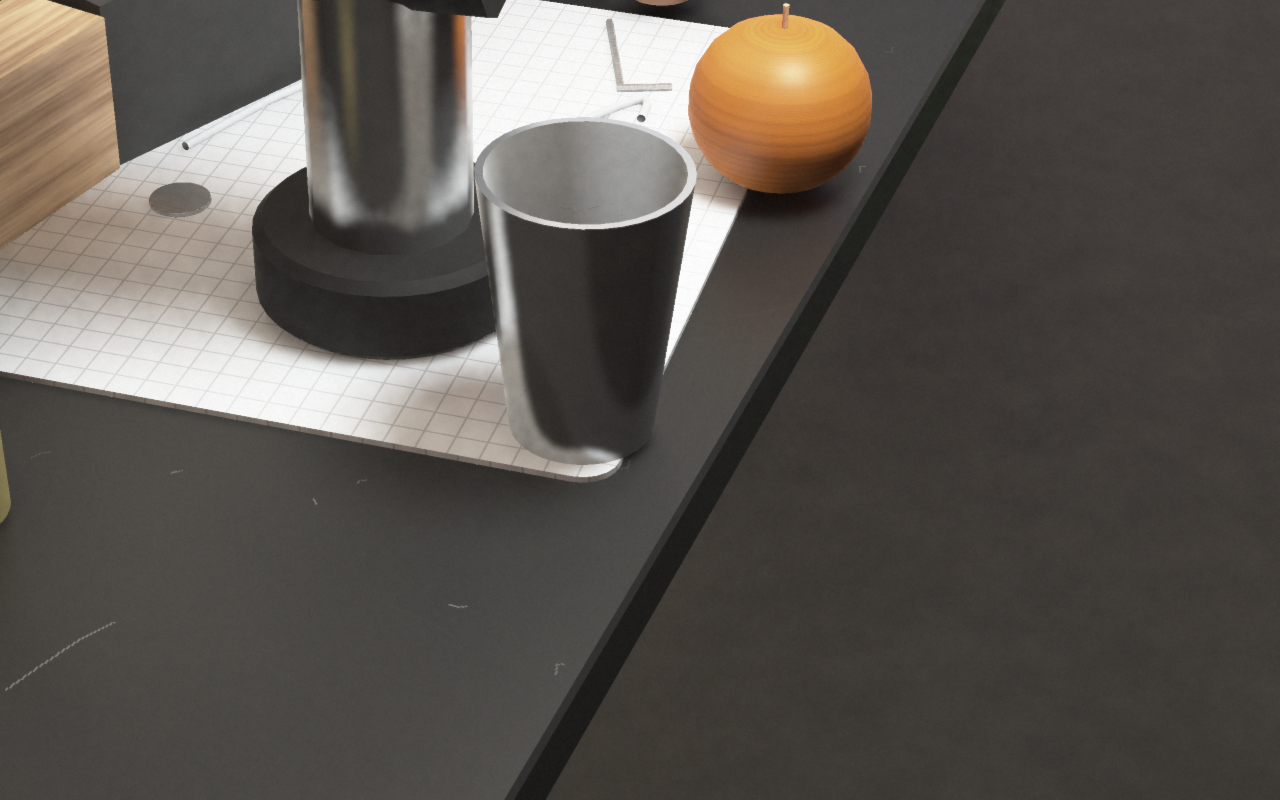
What's the camera's distance to the cup near x=583, y=279?
0.854 m

What's the camera's distance to pixel x=938, y=690?
2.045 m

What's the camera's distance to the hex key near x=618, y=68?
1.151 m

What's the camera's distance to pixel x=718, y=117?
1.034 m

